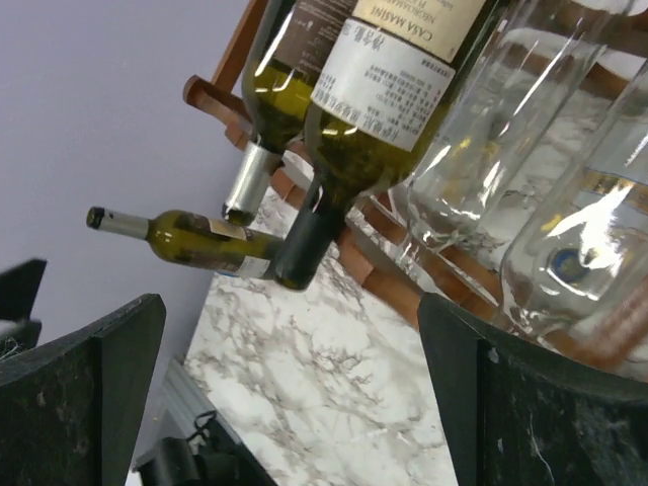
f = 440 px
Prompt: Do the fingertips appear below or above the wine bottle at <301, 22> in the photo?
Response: below

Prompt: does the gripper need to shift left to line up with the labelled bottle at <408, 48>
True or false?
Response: false

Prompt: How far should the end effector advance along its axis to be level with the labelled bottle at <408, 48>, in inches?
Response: 4.9

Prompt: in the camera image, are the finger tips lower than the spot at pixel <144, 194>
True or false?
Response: true

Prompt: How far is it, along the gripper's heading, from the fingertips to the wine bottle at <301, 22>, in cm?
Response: 20.4

